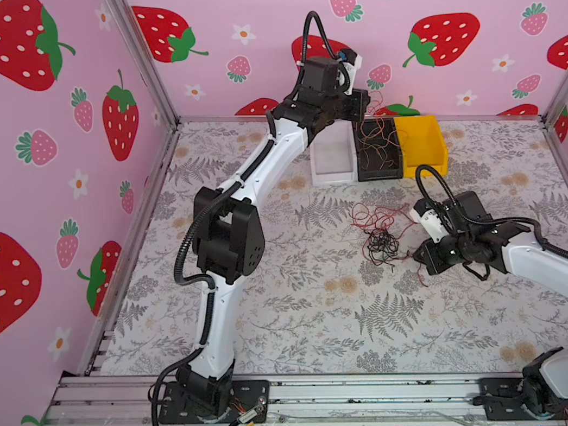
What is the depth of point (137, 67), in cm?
107.5
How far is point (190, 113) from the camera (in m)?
1.256
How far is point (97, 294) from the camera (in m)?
0.900
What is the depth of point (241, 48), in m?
1.083
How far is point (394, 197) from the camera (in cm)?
105.4
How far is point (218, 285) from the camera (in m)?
0.597
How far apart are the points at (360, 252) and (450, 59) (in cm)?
58.6
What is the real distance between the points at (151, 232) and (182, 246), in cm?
60.1
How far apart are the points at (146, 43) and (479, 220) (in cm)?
94.1
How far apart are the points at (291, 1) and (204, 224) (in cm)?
63.3
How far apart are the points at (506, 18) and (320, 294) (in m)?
0.829
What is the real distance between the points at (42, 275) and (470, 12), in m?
1.092
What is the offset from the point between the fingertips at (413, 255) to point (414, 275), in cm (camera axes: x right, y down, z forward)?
0.8, 5.3, 3.0
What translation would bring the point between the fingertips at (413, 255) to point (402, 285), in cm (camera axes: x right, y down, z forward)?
-2.2, 7.2, 1.7
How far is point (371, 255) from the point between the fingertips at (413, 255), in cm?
10.8
